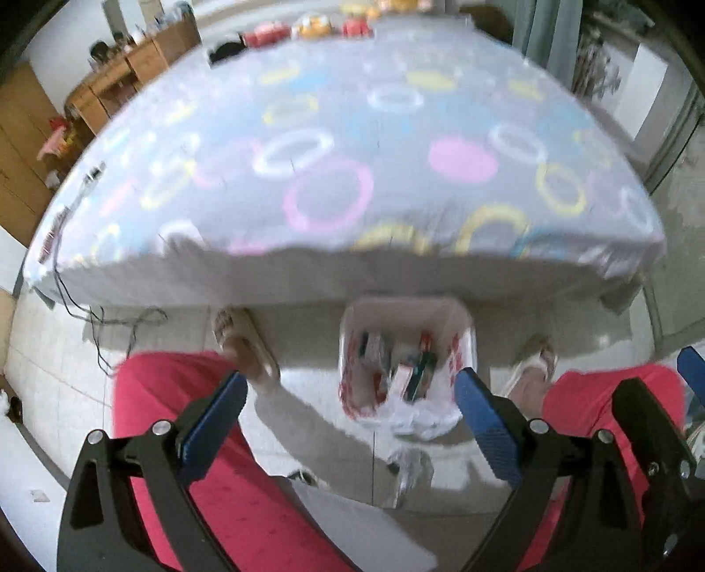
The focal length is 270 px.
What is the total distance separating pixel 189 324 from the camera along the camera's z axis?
2.388ft

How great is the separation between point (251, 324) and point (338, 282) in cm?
36.2

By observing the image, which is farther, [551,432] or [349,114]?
[349,114]

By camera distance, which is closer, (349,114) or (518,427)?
(518,427)

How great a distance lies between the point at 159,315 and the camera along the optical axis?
0.749 metres

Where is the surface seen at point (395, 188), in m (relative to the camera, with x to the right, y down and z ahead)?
(0.051, -0.121, 0.284)

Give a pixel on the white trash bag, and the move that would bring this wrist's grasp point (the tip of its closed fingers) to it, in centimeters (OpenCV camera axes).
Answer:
[463,347], offset (20.4, 5.8, 32.1)

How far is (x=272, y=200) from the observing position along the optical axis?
293mm

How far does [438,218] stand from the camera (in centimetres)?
27.4

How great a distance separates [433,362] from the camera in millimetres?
589

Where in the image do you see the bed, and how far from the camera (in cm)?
[334,175], 29.8 cm

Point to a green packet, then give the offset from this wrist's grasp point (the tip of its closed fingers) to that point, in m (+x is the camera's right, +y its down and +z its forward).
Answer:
(425, 374), offset (0.170, 0.143, 0.445)

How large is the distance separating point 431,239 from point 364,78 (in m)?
0.424

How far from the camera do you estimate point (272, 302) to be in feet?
1.628

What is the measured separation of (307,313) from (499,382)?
0.542 m

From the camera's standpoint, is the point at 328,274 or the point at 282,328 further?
the point at 282,328

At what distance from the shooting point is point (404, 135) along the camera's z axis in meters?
0.326

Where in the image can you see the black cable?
(99, 325)

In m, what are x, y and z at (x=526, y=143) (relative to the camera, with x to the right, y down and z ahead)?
(0.285, -0.246, 0.316)

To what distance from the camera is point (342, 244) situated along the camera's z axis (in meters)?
0.276

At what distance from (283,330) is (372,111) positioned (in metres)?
0.558
